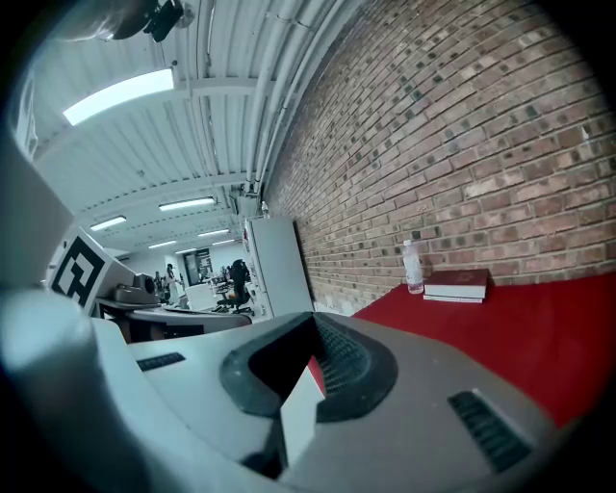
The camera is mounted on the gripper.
How far away does the surface at (239, 292) sit from the point where this was shot?
Around 249cm.
How far away does the surface at (435, 204) sit from the point where this was shot?
Around 48cm.
How far away does the bottle at (413, 268) sit from the point where this was shot?
Around 51cm.
How far away does the surface at (237, 204) sit from the point where this was shot?
Around 349cm.
How far away does the surface at (320, 175) sit from the point where this was shot?
Around 115cm.
How far away does the surface at (225, 293) sit from the point where this was shot?
Around 250cm.
what is distance of the surface at (295, 198) to the camera
Around 171cm.
What's the distance from my viewpoint to the surface at (254, 230)?
Around 155cm.
